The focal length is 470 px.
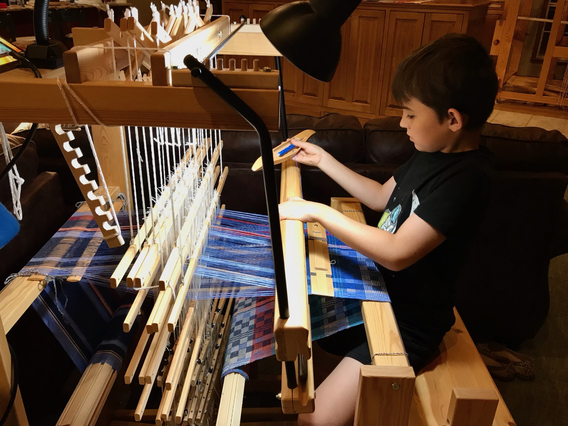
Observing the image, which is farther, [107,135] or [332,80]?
[332,80]

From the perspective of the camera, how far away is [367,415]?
92 cm

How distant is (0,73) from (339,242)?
0.91 meters

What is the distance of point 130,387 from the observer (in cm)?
175

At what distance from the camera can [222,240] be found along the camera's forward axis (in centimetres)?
127

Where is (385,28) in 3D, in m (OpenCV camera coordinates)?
(0.86, -1.56, 3.96)

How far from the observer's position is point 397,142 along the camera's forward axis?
174 centimetres

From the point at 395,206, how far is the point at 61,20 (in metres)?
6.06

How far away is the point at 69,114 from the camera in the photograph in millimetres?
635

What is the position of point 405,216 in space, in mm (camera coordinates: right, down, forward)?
(322, 9, 1239)

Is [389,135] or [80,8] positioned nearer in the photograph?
[389,135]

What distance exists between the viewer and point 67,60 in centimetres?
62

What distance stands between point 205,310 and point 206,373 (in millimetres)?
183

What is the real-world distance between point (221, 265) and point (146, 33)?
0.56 m

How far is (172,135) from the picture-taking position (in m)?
1.02

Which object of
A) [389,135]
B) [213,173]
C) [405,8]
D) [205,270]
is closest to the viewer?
[205,270]

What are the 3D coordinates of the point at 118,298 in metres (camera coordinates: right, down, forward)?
(-0.56, 0.29, 1.58)

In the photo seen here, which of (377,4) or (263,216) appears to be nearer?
(263,216)

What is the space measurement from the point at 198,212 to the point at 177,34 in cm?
41

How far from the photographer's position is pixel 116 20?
19.7 feet

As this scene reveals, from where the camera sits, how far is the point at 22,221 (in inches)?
55.6

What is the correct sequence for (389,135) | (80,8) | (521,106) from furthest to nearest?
(80,8)
(521,106)
(389,135)

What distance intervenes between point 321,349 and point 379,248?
65 centimetres
